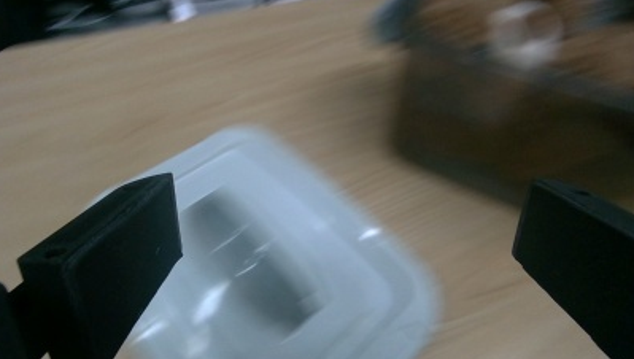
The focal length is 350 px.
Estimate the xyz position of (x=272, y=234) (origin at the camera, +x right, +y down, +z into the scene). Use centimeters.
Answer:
(-3.5, 4.3, 26.9)

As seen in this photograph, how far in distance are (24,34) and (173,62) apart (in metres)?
1.383

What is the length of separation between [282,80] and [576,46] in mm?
269

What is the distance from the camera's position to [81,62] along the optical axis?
1.319ft

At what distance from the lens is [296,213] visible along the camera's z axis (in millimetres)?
281

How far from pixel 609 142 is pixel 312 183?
0.696ft

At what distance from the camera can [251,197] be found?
28.9 centimetres

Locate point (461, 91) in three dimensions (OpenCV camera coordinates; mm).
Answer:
(106, -65, 254)

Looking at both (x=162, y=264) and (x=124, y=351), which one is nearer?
(x=162, y=264)

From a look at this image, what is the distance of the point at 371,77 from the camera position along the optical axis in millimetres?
403

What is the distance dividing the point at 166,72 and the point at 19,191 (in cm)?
18.8

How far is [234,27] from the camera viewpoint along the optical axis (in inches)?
18.24

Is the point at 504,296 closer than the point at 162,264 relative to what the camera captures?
No

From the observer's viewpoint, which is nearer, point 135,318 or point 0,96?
point 135,318

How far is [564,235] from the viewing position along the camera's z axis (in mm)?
74

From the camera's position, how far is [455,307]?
0.237 m

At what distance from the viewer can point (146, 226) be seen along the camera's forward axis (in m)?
0.073

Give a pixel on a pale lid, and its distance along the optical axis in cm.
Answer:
(296, 272), 25.0 cm
